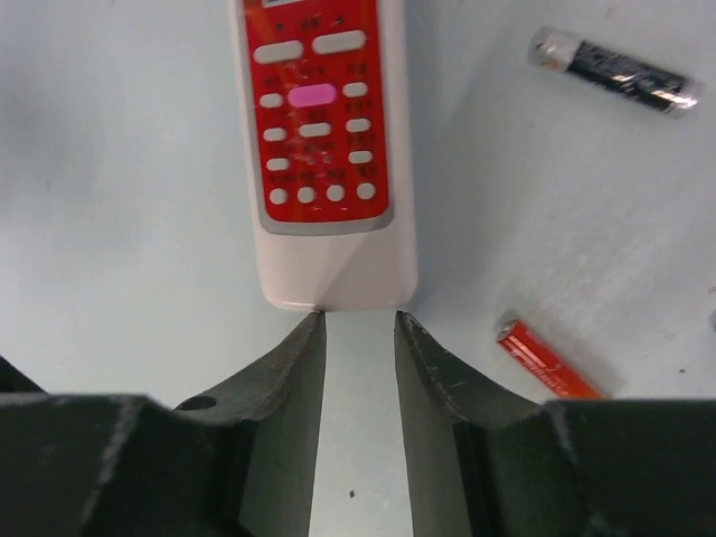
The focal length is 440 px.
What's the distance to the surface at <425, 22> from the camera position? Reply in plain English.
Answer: The surface at <425, 22> lies at roughly 5 inches from the camera.
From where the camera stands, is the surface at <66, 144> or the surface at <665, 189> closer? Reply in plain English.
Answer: Between the surface at <66, 144> and the surface at <665, 189>, the one that comes first in depth is the surface at <665, 189>.
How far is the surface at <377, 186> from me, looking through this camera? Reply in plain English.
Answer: In this image, the depth of the surface at <377, 186> is roughly 5 inches.
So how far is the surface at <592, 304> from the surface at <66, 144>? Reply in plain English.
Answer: The surface at <66, 144> lies at a distance from the surface at <592, 304> of about 8 inches.
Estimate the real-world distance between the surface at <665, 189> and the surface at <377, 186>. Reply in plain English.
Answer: Measured in 3D, the distance from the surface at <665, 189> to the surface at <377, 186> is 3 inches.
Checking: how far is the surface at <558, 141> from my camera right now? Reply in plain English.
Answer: From the viewpoint of this photo, the surface at <558, 141> is 5 inches away.
